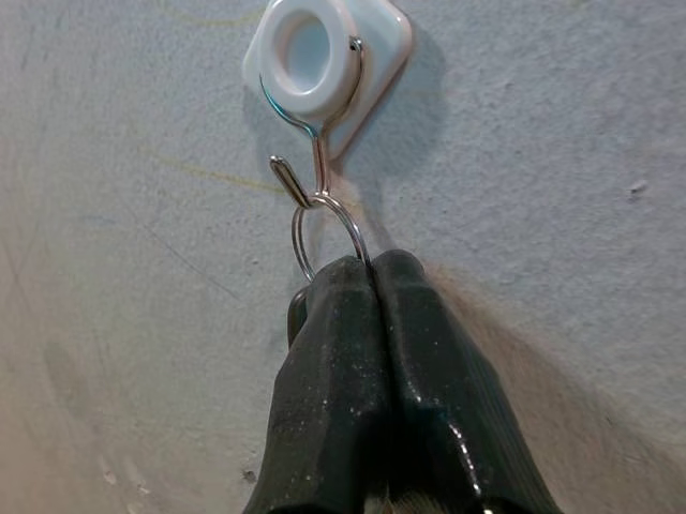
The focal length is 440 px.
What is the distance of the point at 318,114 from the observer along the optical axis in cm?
12.1

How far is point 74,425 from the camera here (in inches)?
12.59

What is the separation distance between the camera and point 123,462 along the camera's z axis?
11.11 inches

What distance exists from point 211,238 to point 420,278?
0.336 ft

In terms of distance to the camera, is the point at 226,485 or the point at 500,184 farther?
the point at 226,485

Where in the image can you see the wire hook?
(289, 180)

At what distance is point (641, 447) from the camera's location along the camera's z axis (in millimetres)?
99

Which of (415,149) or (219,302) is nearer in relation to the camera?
(415,149)

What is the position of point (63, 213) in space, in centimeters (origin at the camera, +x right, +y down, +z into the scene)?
(-16.0, -2.2, 24.6)

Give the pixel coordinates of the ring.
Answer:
(323, 220)

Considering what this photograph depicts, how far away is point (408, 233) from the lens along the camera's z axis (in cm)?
12.1

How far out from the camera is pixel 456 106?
0.105 m

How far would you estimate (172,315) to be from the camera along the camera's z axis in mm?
204

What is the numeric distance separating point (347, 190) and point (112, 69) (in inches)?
5.16

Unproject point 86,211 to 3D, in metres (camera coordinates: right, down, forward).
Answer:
(-0.137, -0.021, 0.229)

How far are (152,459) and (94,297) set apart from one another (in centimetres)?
10.2

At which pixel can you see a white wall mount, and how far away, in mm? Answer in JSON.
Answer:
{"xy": [323, 47], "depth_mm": 114}

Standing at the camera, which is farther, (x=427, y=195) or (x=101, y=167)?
(x=101, y=167)

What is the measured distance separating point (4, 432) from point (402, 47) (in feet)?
1.779

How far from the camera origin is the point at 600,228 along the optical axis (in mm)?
93
